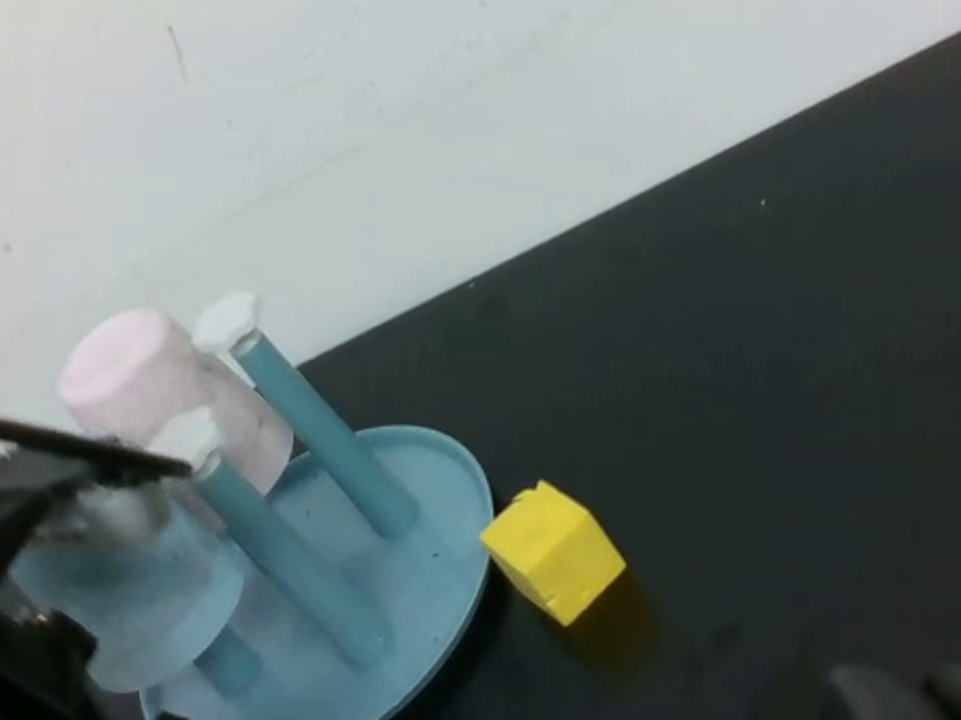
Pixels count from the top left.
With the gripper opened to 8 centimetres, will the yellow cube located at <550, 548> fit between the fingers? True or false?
True
